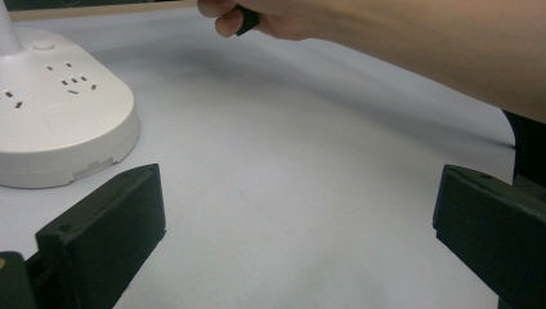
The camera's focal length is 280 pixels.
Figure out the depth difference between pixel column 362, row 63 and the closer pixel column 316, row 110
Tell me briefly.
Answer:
5.2 inches more distance.
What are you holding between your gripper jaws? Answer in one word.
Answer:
Nothing
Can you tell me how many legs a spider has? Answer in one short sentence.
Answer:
A spider has eight legs.
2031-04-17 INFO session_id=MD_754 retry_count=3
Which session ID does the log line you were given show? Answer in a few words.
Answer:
Session ID MD_754
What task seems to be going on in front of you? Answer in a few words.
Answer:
Unclear; someone's holding a small dark object
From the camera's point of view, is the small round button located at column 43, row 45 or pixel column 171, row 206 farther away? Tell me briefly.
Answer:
The small round button located at column 43, row 45 is the farther one.
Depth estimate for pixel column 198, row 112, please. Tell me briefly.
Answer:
Maybe 10.0 inches.
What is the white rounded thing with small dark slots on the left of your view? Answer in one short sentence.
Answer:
It looks like a power strip with outlet slots.
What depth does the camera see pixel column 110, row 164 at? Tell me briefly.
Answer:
Its depth is about 7.4 inches.
